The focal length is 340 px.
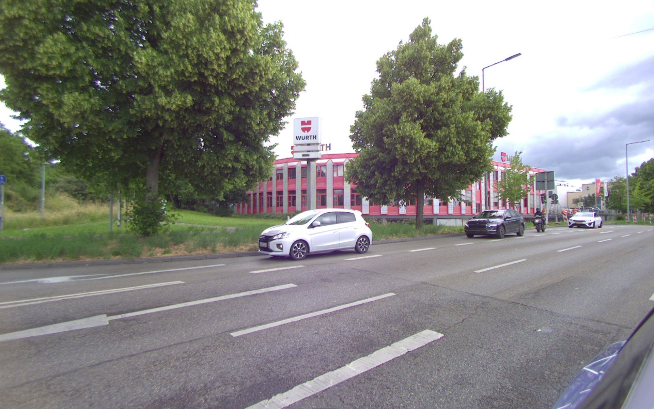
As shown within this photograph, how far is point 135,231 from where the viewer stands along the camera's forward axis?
38.3 feet

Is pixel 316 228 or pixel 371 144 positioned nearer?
pixel 316 228

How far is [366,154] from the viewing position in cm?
1895

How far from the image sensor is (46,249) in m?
9.31

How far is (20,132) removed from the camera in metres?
10.2

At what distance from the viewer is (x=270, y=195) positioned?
45.5 m

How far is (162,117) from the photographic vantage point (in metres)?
9.54

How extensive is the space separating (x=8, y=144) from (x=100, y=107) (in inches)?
1011

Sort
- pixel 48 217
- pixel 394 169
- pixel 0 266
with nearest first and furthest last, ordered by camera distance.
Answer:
pixel 0 266, pixel 394 169, pixel 48 217

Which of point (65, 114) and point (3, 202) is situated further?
point (3, 202)

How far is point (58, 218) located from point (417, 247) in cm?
2366

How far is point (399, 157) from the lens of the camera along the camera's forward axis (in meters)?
17.7

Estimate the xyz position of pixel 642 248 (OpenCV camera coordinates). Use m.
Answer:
(11.45, 1.65, 12.12)

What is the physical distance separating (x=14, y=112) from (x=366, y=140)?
1656 cm

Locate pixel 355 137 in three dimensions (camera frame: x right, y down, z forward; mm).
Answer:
(2220, -4056, 22640)

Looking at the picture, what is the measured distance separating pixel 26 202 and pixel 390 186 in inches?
976

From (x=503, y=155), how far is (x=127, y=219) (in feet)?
164

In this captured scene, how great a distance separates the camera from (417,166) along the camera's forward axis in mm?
17175

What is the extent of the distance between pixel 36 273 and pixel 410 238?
1370 centimetres

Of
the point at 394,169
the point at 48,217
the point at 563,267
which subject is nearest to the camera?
the point at 563,267

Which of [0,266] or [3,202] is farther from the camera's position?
[3,202]

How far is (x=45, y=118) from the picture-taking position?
9.94 meters

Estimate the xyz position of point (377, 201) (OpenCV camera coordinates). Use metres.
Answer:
(3.17, 0.06, 19.64)
